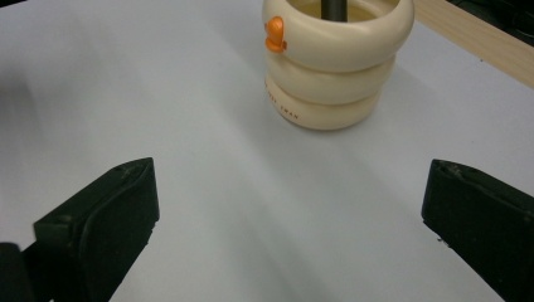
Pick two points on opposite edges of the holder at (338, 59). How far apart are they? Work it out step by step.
Real size ≈ 9.0 cm
Edge pixels: (268, 65), (393, 65)
Size in pixels = 393 − 268 = 125 px
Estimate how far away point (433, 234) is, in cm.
18.9
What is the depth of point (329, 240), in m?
0.190
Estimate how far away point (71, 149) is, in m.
0.239
